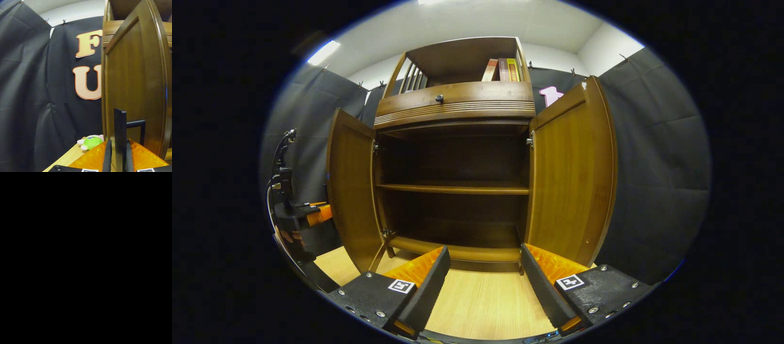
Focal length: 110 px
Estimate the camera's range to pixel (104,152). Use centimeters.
About 9.5 cm
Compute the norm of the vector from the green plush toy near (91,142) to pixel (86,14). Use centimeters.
About 161.8 cm
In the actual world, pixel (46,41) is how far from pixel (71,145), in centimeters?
About 123.4 cm
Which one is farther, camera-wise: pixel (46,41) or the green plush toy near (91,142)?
Pixel (46,41)
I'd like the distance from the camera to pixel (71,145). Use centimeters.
About 95.0 cm
